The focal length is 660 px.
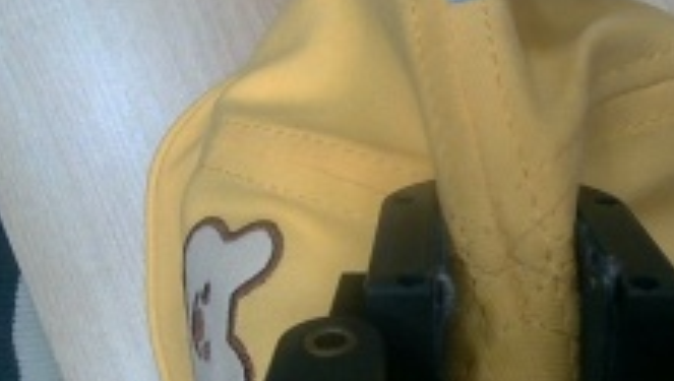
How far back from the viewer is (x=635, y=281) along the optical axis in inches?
2.97

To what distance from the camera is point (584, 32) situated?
11.9 cm

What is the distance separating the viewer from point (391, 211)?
0.10 metres

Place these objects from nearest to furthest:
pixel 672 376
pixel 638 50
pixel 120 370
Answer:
pixel 672 376, pixel 638 50, pixel 120 370

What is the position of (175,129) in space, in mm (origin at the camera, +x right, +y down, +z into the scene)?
(-55, -21, 239)

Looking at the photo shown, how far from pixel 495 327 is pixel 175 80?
18.6cm

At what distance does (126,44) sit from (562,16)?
0.574 ft

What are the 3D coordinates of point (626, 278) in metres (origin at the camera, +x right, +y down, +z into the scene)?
(0.035, 0.011, 0.075)

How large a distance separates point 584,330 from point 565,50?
53mm

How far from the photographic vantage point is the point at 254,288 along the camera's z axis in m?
0.12

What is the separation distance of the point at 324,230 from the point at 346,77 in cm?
3.1

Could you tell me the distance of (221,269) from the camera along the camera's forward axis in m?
0.14

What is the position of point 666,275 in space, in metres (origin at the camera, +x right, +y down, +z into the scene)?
(0.040, 0.010, 0.076)

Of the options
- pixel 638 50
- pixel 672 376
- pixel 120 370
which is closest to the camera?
pixel 672 376

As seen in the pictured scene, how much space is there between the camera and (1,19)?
10.00 inches

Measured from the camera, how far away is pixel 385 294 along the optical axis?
0.08 m

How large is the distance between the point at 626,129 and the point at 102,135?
18.3cm

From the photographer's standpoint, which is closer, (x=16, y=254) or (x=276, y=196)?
(x=276, y=196)

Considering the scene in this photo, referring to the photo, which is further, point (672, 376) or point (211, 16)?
point (211, 16)

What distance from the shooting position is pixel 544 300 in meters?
0.09

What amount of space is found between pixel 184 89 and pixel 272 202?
128mm

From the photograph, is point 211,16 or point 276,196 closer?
point 276,196

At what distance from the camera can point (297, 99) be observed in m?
0.14
